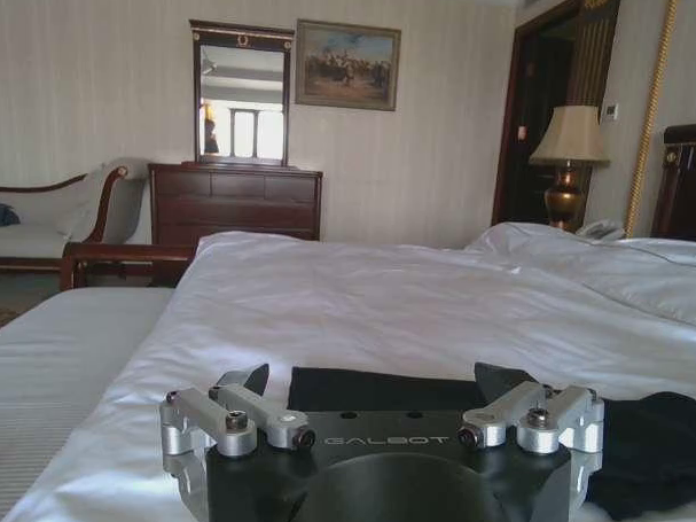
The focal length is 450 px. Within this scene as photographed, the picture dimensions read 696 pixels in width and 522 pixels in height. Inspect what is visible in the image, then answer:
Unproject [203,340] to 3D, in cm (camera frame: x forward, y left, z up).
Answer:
(70.3, 22.5, -12.4)

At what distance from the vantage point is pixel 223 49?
3274 mm

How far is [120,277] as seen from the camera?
3.352 metres

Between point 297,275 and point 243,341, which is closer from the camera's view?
point 243,341

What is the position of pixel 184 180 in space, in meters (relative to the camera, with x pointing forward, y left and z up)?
(3.011, 1.087, 0.531)

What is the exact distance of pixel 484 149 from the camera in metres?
3.828

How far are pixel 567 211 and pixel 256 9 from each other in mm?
2564

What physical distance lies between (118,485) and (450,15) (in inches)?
155.50

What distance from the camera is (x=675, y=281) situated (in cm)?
102.4

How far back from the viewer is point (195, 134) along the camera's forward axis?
335.0cm

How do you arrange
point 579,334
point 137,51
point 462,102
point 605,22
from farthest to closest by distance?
point 462,102 > point 137,51 > point 605,22 > point 579,334

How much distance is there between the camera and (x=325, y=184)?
3.644 meters

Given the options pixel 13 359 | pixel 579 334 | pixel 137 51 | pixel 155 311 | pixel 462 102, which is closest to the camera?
pixel 579 334

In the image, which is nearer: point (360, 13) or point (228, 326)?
point (228, 326)

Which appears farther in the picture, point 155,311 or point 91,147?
point 91,147

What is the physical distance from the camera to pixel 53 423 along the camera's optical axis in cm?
76.7

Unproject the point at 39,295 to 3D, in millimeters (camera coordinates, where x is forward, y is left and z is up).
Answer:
(2787, 1912, -214)

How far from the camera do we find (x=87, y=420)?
1.628 feet

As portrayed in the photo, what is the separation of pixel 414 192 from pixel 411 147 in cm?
36.3

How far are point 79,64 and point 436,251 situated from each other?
2964mm

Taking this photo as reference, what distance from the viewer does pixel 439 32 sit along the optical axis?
3.576 metres

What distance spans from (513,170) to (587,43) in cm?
114.6

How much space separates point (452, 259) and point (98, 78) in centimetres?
297.9
